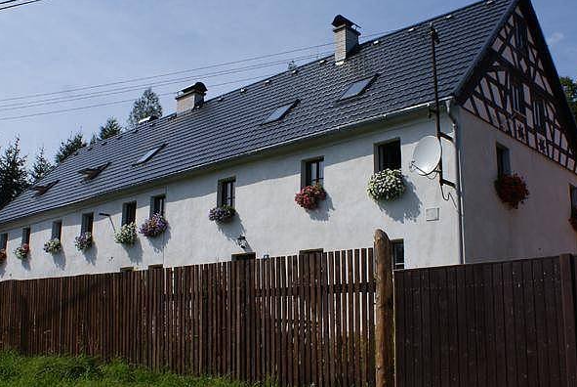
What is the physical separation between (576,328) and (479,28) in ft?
35.6

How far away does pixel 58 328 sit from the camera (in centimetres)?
1177

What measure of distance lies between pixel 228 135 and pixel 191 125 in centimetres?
422

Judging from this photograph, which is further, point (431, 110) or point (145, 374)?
point (431, 110)

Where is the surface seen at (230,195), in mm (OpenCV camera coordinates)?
(-1613, 70, 17185)

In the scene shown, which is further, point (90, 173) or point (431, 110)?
point (90, 173)

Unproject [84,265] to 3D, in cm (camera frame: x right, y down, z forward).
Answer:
(-729, 256, 2181)

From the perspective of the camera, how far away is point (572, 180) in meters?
18.6

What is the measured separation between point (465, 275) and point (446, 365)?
3.18 ft

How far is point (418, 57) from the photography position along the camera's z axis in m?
15.4

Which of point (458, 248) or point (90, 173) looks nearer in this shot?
point (458, 248)

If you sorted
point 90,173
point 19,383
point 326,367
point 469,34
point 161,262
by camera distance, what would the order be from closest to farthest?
point 326,367 < point 19,383 < point 469,34 < point 161,262 < point 90,173

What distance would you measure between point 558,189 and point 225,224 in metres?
9.40

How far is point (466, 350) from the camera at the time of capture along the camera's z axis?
6.38 m

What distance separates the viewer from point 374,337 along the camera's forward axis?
726 centimetres

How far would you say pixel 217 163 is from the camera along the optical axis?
16895 mm

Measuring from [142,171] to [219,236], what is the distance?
5090 millimetres

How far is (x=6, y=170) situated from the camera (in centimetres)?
3917

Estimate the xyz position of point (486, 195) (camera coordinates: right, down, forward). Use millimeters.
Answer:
(4232, 55, 13234)

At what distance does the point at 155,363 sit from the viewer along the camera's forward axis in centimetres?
991

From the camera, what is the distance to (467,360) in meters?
6.36

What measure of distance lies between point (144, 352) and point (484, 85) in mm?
9392

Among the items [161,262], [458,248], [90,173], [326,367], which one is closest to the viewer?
[326,367]
